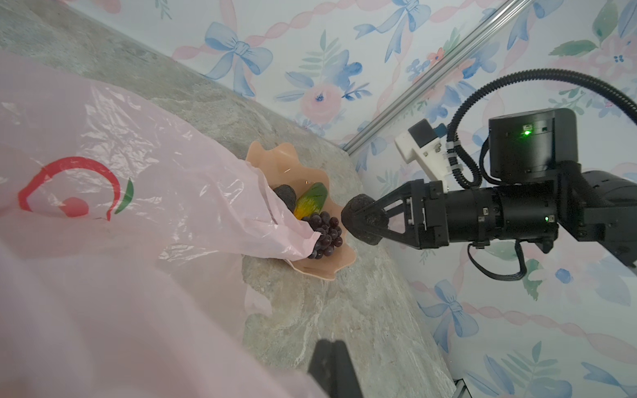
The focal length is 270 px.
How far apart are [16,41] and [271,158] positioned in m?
0.32

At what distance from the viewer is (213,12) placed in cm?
50.9

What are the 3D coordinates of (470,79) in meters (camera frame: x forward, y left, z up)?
(0.777, -0.450, 0.329)

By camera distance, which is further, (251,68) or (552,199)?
(251,68)

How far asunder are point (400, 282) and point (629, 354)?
18.26 inches

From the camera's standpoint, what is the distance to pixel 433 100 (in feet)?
2.77

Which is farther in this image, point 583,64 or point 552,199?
point 583,64

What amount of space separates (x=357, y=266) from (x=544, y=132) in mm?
443

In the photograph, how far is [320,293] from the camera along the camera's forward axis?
1.567ft

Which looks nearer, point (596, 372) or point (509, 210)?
point (509, 210)

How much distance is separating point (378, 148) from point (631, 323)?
0.72 meters

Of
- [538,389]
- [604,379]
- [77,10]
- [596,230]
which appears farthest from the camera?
[538,389]

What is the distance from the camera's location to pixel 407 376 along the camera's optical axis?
1.761 ft

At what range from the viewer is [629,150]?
543 millimetres

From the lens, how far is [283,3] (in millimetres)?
538

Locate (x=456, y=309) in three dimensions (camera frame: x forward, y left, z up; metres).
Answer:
(0.731, -0.379, -0.284)

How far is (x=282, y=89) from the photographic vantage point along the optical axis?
27.53 inches

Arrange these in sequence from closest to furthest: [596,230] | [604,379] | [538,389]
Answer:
[596,230], [604,379], [538,389]

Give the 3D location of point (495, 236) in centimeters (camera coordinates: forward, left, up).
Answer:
(28.0, -18.8, -3.7)

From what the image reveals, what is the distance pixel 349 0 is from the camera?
0.57 meters

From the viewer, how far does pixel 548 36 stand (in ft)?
2.17

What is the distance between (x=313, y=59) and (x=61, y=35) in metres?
0.45

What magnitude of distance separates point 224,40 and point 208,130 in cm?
19.6
